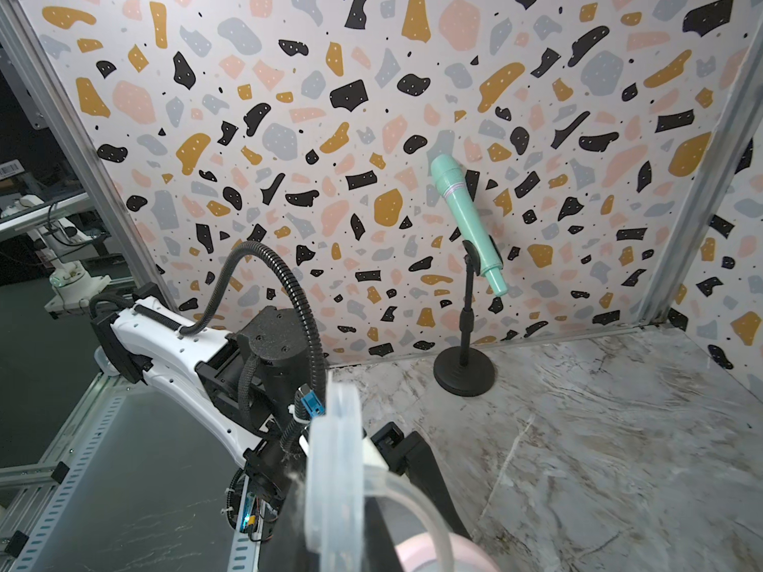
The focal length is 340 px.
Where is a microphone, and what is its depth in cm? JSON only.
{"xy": [448, 178], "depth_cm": 53.7}
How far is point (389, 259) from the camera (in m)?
0.689
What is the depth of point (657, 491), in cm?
47.9
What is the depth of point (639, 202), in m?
0.617
